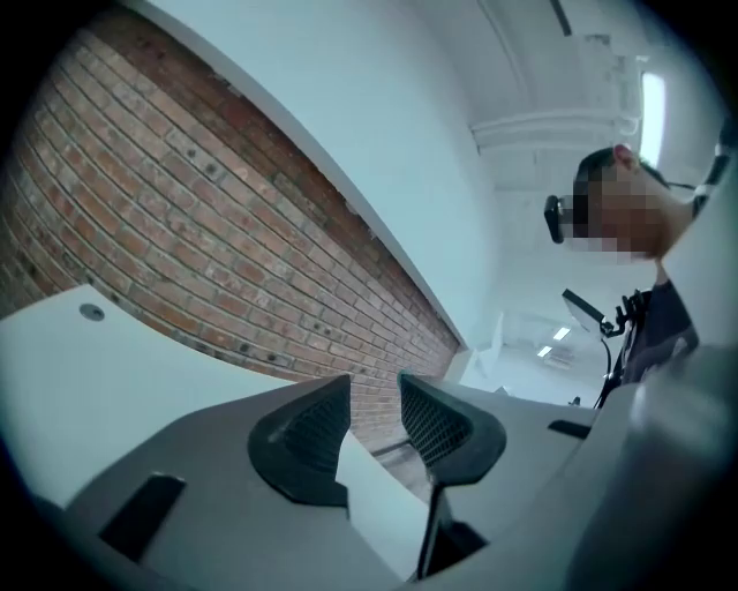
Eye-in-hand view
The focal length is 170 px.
Question: Find the real distance, not the image one, between the spot at <487, 311> and the spot at <525, 253>.
[a] 109.8 cm
[b] 63.1 cm
[c] 190.9 cm
Answer: a

Question: Work out how far the spot at <371, 404> is from the camera's viewpoint.
[a] 52.7 cm
[b] 100.6 cm
Answer: b

Question: Taking the spot at <233, 252> as the closer one, how much farther is the spot at <390, 194>?
[a] 148.6 cm
[b] 35.5 cm
[c] 17.3 cm
[d] 72.6 cm
Answer: c

